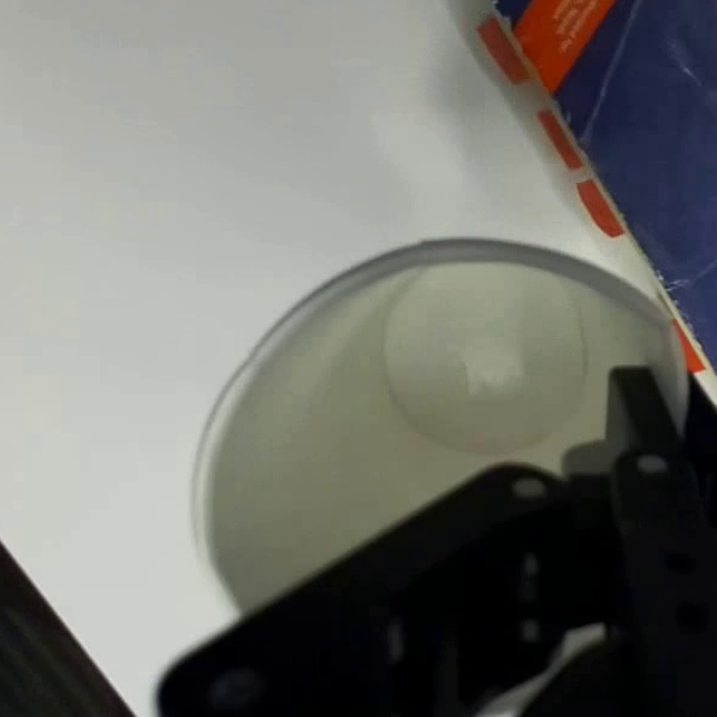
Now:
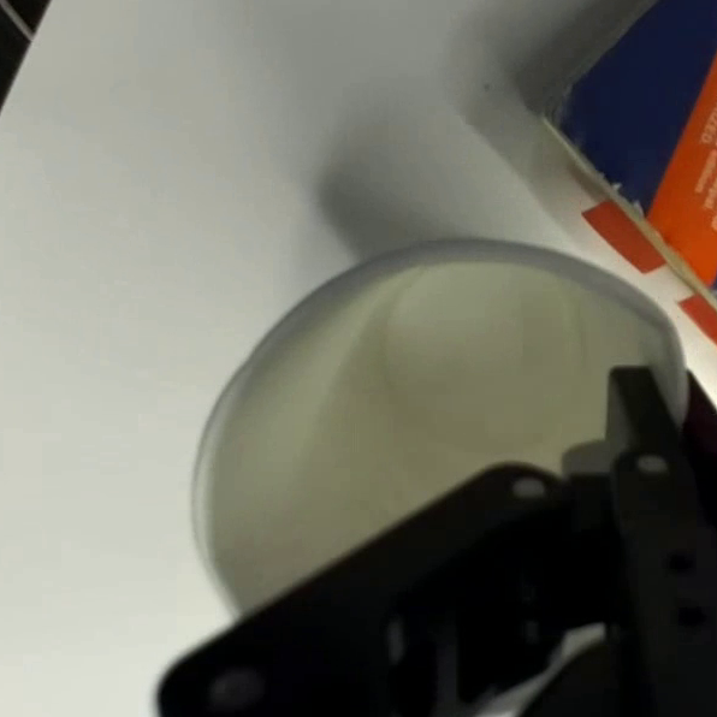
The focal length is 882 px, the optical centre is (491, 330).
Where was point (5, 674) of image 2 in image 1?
out of view
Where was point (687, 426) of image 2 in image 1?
on the gripper
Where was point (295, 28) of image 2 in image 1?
out of view
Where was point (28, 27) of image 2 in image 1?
out of view
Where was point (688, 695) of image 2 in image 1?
on the gripper
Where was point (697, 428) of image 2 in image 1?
on the gripper
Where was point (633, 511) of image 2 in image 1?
on the gripper
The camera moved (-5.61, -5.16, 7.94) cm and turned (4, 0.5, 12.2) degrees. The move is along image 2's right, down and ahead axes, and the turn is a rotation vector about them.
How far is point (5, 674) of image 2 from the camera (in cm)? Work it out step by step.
In image 1: out of view, so can't triangulate
Depth ≈ 34.4 cm
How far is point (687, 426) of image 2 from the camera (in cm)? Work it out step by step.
In image 1: it moves with the camera, so can't triangulate
Depth ≈ 14.5 cm
